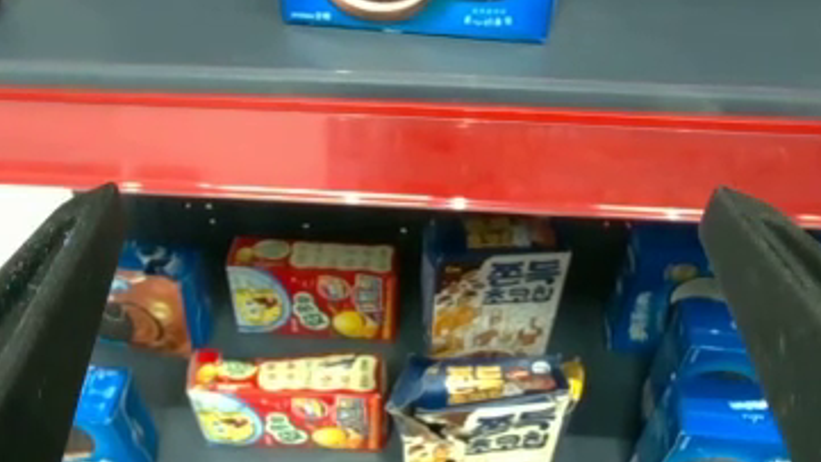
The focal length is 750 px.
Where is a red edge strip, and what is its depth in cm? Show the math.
Position in the image: (271, 149)
Opposite edges: (352, 202), (357, 100)
Span in pixels = √((357 − 352)² + (202 − 100)²) = 102 px
True span ≈ 4.0 cm
Depth = focal length × true span / span in pixels = 750 × 4.0 / 102 = 29.4 cm
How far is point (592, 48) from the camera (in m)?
0.29
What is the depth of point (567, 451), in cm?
61.2
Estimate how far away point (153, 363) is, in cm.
66.4
